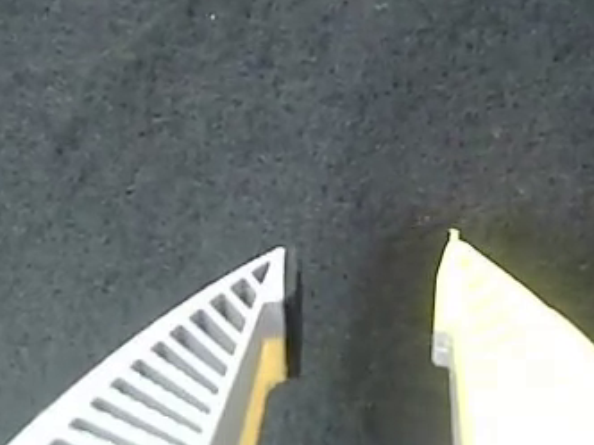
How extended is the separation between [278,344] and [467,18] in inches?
2.49

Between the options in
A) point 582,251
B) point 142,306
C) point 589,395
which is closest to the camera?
point 589,395

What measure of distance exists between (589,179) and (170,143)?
0.246 feet

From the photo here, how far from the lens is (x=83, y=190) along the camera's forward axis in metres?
0.158

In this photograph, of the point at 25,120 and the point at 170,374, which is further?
the point at 25,120

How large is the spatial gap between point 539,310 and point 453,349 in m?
0.014

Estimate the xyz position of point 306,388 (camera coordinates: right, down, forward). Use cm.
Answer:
(0.2, 2.9, 14.7)

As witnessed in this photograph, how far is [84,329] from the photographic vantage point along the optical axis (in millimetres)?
159

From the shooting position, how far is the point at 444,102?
138 millimetres

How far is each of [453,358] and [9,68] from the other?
0.107 meters

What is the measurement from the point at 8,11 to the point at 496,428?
0.124m

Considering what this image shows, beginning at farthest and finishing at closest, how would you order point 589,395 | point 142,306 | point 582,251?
point 142,306 > point 582,251 > point 589,395

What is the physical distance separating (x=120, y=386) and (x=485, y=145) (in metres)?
0.071

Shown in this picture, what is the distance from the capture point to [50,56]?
0.159 m

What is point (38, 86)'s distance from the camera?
160 mm

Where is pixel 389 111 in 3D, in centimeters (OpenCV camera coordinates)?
(1.6, -1.9, 14.1)

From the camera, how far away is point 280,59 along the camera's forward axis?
14.6 cm

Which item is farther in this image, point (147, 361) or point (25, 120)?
point (25, 120)

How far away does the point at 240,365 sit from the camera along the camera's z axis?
0.111m

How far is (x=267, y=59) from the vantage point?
0.147 m

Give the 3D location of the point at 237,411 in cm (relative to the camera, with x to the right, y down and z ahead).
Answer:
(-0.8, 2.4, 10.8)

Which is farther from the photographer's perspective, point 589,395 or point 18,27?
point 18,27

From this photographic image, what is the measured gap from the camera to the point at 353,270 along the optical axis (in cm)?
14.4
